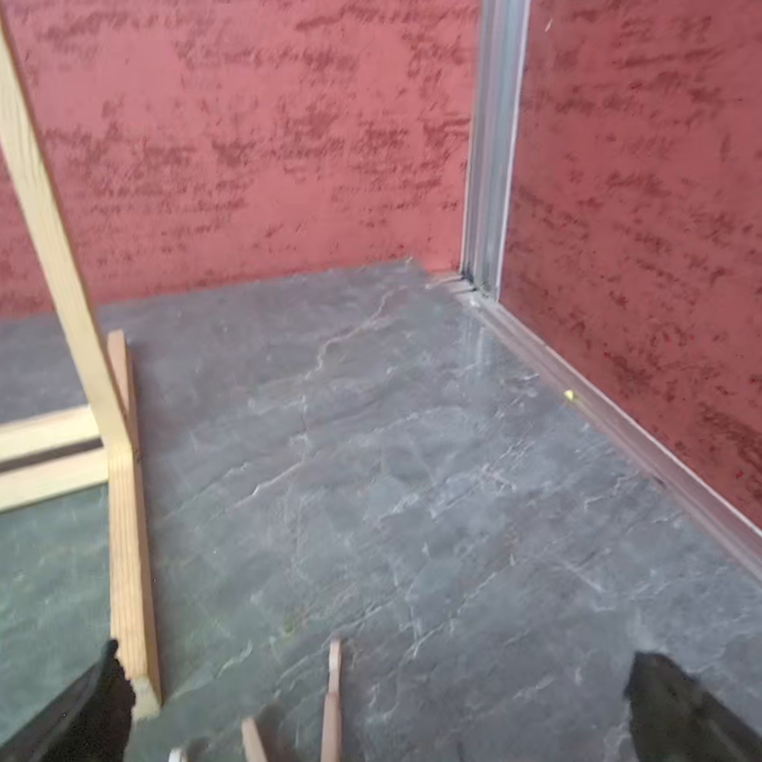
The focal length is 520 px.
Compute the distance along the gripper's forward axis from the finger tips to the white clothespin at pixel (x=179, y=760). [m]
0.041 metres
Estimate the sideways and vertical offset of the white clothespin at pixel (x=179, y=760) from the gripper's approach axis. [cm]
left by 6.6 centimetres; down by 9.3 centimetres
